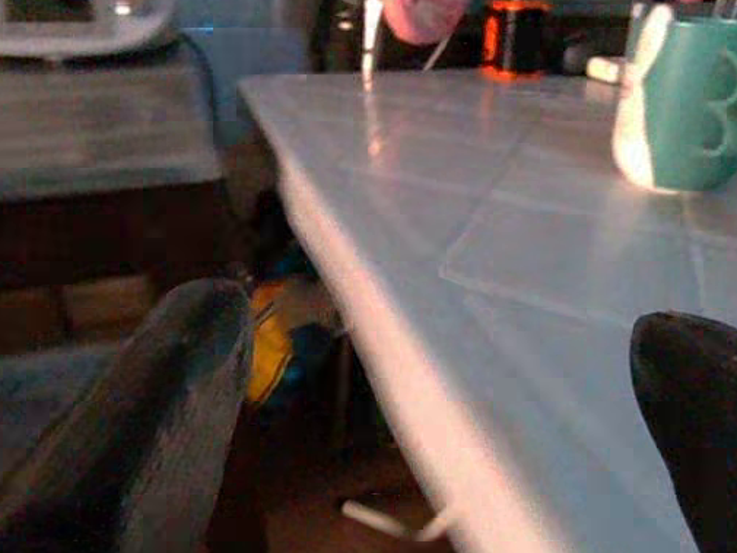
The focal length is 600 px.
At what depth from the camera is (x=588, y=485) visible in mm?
143

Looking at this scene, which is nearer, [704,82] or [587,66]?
[704,82]

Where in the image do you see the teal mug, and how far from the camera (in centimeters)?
(691, 97), 28.3 centimeters

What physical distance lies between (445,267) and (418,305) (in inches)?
1.25

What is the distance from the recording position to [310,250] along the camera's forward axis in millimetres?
311

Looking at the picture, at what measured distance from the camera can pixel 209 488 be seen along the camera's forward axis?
83 millimetres

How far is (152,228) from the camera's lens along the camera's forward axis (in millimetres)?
401

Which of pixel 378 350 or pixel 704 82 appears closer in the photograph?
pixel 378 350

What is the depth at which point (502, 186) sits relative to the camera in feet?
1.052

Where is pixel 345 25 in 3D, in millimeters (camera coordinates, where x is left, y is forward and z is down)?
(28, 739, -312)

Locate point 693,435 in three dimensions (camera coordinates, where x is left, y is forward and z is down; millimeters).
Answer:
(-45, 78, 22)

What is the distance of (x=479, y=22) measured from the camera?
716mm

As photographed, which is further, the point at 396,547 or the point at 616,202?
the point at 396,547

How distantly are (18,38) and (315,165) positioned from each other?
0.481 m

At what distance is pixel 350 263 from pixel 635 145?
18.2 centimetres

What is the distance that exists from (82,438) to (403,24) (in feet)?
2.151

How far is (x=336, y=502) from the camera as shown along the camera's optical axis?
3.126 ft

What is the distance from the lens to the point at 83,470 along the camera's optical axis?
59 mm
